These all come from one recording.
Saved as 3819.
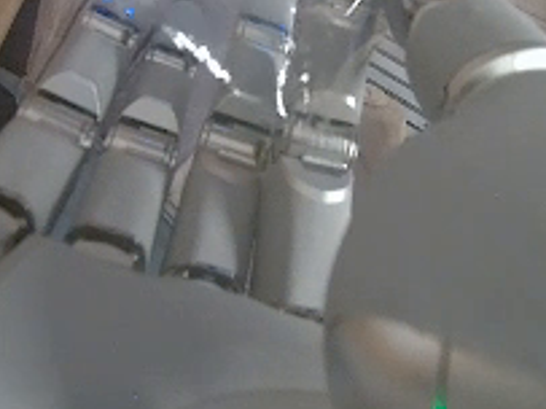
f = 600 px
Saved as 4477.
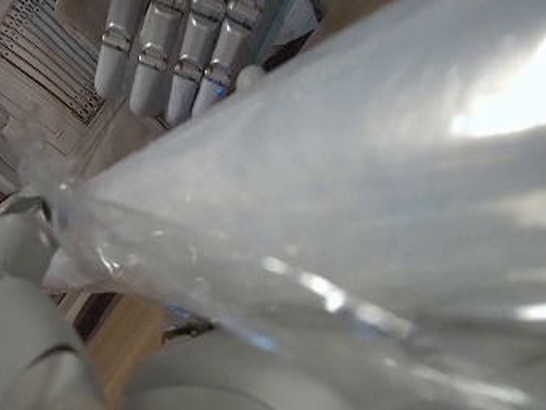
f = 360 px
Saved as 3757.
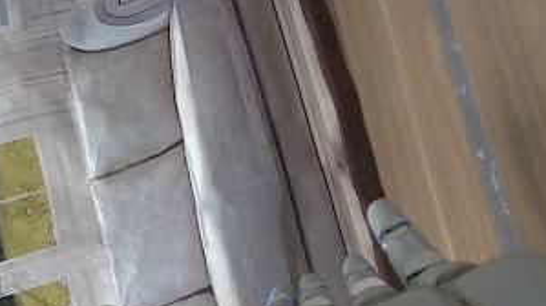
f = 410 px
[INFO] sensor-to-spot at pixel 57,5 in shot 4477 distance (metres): 0.511
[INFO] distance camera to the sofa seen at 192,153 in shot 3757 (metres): 0.533
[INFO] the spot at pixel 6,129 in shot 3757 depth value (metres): 0.559
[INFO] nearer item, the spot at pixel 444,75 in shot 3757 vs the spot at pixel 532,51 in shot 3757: spot at pixel 532,51 in shot 3757
